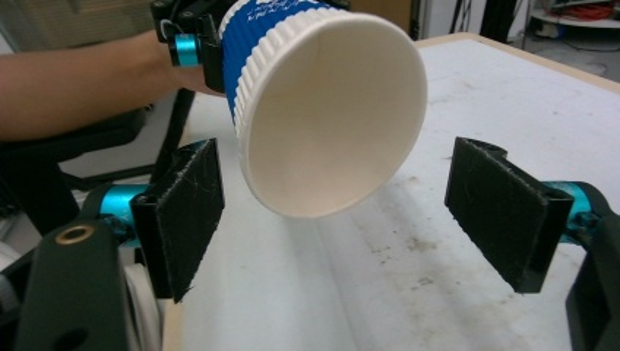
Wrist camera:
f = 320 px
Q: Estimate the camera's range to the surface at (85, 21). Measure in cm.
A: 193.7 cm from the camera.
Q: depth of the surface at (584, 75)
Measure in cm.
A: Roughly 41.7 cm.
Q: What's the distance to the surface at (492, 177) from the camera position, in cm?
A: Somewhere near 8.9 cm.
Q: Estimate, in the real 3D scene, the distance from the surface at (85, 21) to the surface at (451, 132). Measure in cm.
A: Roughly 238.6 cm in a straight line.
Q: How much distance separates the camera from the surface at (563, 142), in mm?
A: It's roughly 312 mm from the lens.
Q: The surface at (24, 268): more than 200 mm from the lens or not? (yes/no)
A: No
